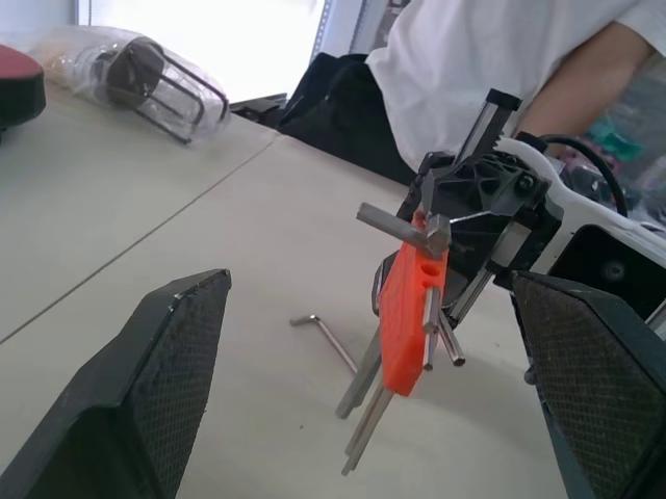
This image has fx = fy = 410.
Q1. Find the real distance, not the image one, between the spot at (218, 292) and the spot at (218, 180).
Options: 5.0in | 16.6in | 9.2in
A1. 16.6in

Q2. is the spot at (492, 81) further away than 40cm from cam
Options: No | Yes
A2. Yes

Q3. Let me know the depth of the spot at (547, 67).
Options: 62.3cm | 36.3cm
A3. 62.3cm

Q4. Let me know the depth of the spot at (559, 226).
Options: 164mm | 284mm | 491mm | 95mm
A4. 164mm

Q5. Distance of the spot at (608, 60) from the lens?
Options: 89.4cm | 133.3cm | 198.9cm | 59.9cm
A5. 59.9cm

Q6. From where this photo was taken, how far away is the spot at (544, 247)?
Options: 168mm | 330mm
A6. 168mm

